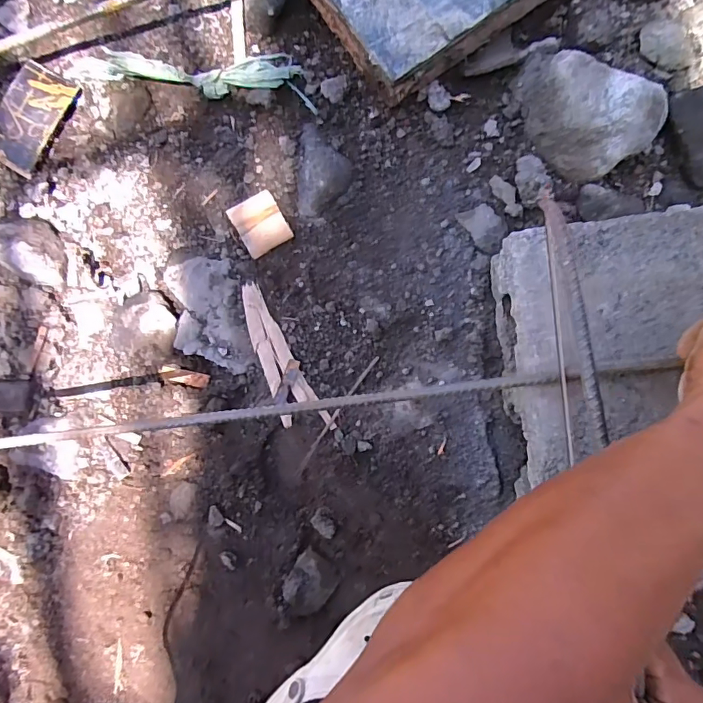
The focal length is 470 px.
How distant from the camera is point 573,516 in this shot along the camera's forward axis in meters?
0.195

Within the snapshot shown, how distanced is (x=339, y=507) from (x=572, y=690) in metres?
0.390

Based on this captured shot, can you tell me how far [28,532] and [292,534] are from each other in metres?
0.297

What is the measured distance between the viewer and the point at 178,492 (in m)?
0.527

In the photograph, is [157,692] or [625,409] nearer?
[625,409]

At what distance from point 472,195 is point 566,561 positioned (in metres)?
0.440

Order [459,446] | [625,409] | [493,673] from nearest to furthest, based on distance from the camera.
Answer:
[493,673]
[625,409]
[459,446]

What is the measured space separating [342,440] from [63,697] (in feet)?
1.442

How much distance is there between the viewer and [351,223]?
545 millimetres

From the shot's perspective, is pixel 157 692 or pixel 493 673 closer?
pixel 493 673

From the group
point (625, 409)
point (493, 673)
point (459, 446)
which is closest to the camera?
point (493, 673)

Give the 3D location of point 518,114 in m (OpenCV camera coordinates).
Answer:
(0.189, -0.267, 0.526)

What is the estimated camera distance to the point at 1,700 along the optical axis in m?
0.555

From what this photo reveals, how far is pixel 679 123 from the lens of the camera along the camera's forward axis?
48.8 centimetres

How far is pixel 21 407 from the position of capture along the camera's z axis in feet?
1.742

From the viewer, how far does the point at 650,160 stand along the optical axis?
1.699 ft

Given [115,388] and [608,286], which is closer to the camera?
[608,286]

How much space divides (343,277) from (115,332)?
0.270 m

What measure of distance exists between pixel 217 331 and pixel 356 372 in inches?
6.61

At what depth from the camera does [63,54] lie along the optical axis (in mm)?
555

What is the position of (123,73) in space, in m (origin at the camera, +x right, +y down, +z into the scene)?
(-0.262, -0.320, 0.536)

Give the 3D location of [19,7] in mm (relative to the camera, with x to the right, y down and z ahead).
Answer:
(-395, -409, 555)

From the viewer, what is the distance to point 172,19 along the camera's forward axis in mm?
566
